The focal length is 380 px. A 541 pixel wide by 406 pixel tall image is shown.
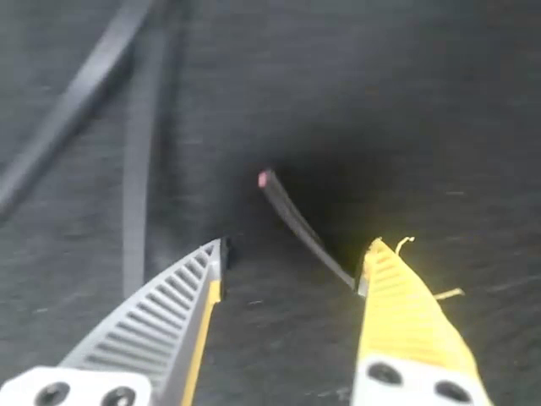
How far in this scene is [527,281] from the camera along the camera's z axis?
123 mm

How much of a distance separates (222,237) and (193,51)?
0.051m

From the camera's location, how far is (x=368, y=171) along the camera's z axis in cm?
9.9

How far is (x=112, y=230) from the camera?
10.8 cm

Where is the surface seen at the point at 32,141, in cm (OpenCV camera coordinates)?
(-5.5, -1.3, 9.3)

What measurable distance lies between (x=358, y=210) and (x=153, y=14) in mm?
69

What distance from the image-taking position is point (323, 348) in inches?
5.48

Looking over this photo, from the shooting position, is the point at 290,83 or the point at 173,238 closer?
the point at 290,83

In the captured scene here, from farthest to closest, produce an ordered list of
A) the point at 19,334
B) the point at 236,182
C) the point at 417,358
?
the point at 19,334 → the point at 236,182 → the point at 417,358

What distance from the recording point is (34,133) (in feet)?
0.302

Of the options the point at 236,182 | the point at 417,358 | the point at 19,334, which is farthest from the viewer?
the point at 19,334

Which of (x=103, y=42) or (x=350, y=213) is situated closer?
(x=103, y=42)

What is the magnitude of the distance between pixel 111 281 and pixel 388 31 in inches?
4.00

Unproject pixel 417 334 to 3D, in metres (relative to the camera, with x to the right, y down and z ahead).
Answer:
(0.035, 0.030, 0.086)

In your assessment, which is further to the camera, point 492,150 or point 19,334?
point 19,334

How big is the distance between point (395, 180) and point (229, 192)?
4.4cm

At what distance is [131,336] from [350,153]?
0.067 metres

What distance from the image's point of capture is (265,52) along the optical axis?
0.083 meters

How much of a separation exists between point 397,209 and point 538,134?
0.124 ft

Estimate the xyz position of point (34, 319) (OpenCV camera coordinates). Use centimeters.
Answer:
(-7.5, 4.0, 12.7)

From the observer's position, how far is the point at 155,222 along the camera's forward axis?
0.107 m

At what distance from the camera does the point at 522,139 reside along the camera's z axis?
0.313 ft

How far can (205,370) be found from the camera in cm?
14.6
